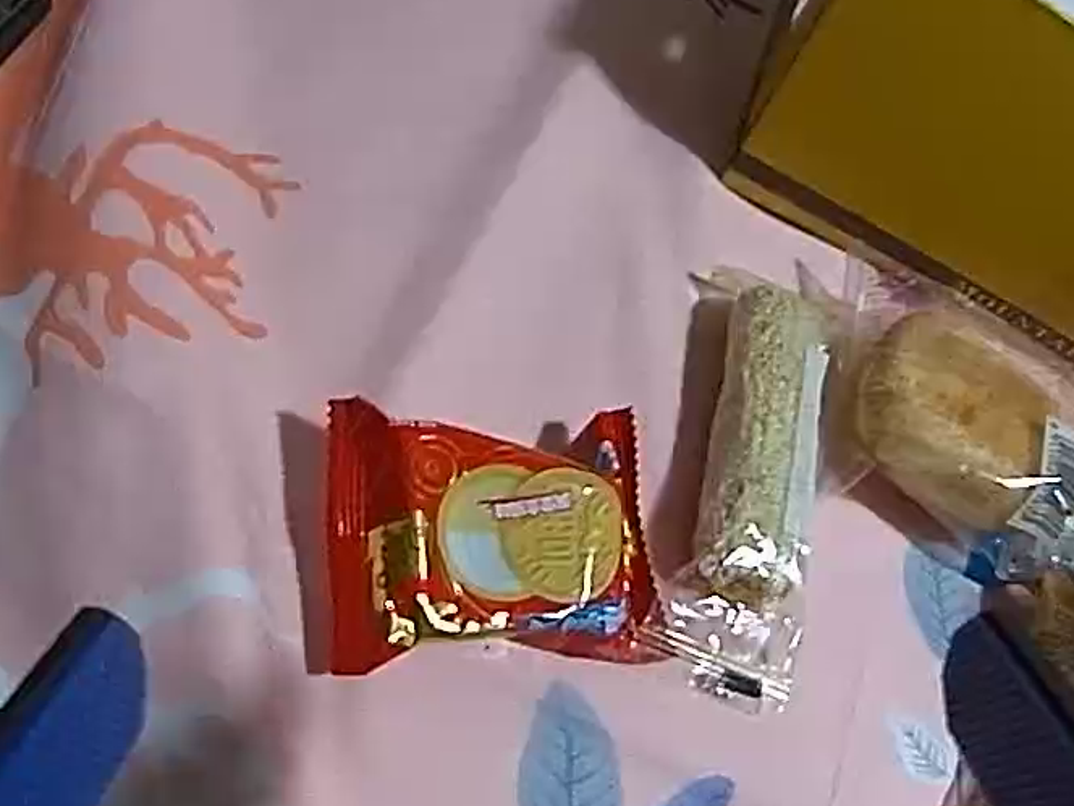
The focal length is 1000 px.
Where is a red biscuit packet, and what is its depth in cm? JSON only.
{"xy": [455, 533], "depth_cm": 22.2}
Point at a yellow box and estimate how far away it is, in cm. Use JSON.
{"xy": [1029, 65], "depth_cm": 25.0}
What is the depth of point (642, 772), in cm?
22.7
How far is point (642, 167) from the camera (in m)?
0.328
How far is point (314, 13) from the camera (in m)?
0.327
